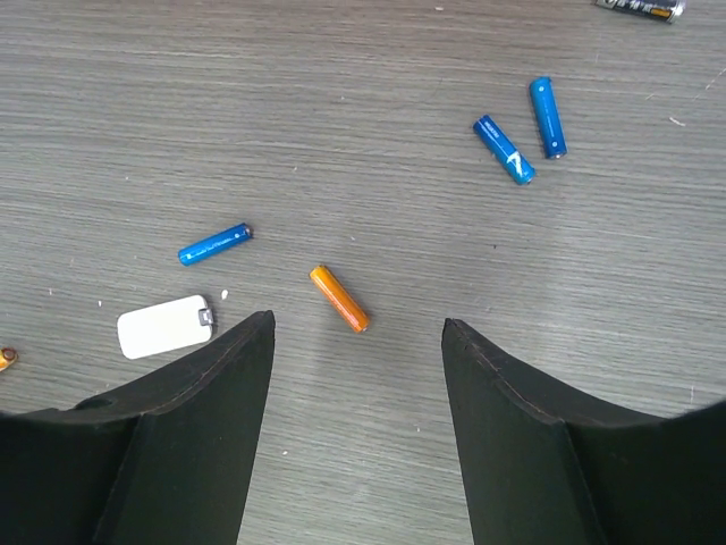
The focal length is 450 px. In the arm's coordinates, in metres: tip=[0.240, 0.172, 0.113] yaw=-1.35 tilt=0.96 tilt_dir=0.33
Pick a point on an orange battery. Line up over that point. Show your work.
Orange battery: at (323, 278)
Spot straight below the gripper: (386, 319)
Offset right in the image ≈ -0.033 m
Offset up in the image ≈ 0.022 m
Image right, in the arm's axes = (cos(yaw), sin(yaw)) = (cos(-1.35), sin(-1.35)) = (0.219, -0.976)
Image up, in the arm's axes = (-sin(yaw), cos(yaw)) = (0.976, 0.219)
Move = offset right × image right + offset up × image up = -0.033 × (0.219, -0.976) + 0.022 × (0.976, 0.219) = (0.014, 0.037) m
Goal = tip + move = (0.240, 0.172) + (0.014, 0.037) = (0.254, 0.209) m
Distance to move = √(0.014² + 0.037²) = 0.040 m
Lined up before the move (within 0.02 m)? 0.040 ≥ 0.02, so no
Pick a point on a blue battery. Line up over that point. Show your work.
Blue battery: at (490, 133)
Spot straight below the gripper: (386, 319)
Offset right in the image ≈ 0.056 m
Offset up in the image ≈ 0.098 m
Image right, in the arm's axes = (cos(yaw), sin(yaw)) = (cos(-1.35), sin(-1.35)) = (0.219, -0.976)
Image up, in the arm's axes = (-sin(yaw), cos(yaw)) = (0.976, 0.219)
Move = offset right × image right + offset up × image up = 0.056 × (0.219, -0.976) + 0.098 × (0.976, 0.219) = (0.108, -0.033) m
Goal = tip + move = (0.240, 0.172) + (0.108, -0.033) = (0.348, 0.139) m
Distance to move = √(0.108² + (-0.033)²) = 0.113 m
Lined up before the move (within 0.02 m)? 0.113 ≥ 0.02, so no
